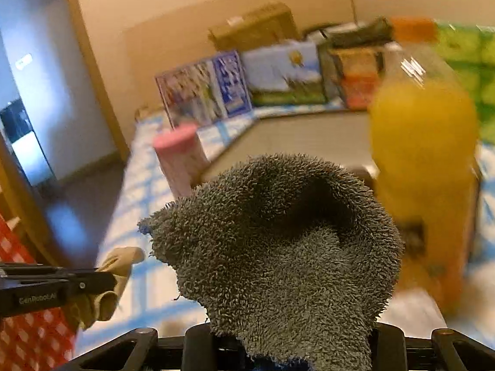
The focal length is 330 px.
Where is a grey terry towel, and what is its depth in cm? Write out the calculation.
Pixel: (285, 241)
Endpoints: (215, 334), (394, 226)
Size in pixels = √((394 - 215)² + (334 - 226)²) = 209 px
Physical size ≈ 5.7 cm
Depth = focal length · physical size / size in pixels = 330 · 5.7 / 209 = 9.0 cm
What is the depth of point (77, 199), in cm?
229.3
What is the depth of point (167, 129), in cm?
109.8
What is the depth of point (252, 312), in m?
0.086
